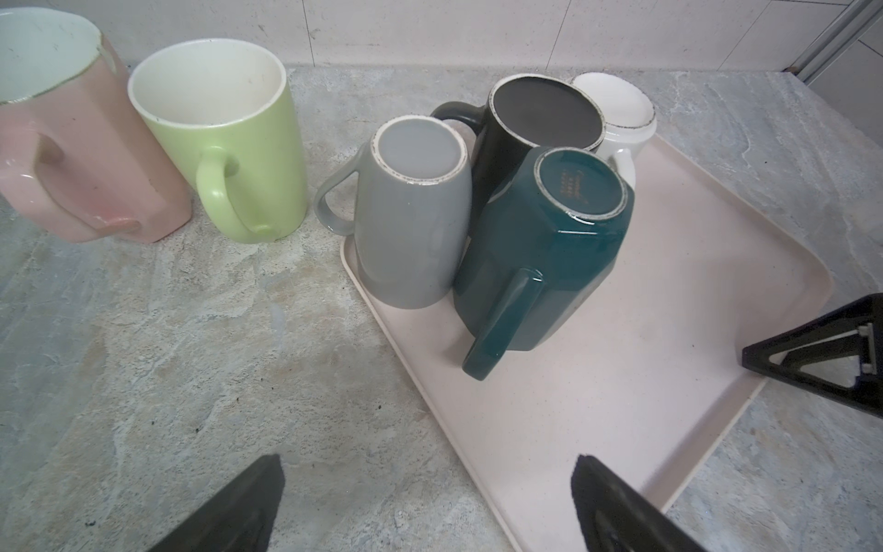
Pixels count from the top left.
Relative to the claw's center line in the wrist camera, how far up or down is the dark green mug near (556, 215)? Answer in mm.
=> 55mm up
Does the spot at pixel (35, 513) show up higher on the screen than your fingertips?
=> no
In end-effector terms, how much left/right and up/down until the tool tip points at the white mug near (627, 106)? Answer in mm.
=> 162mm right, then 103mm up
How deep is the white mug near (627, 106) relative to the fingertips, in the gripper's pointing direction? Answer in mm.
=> 216mm
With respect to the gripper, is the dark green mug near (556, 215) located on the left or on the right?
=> right
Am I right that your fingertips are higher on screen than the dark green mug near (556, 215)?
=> no
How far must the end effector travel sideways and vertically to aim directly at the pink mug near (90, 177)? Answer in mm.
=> 191mm left, then 65mm up
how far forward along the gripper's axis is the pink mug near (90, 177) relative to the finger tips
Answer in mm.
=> 129mm
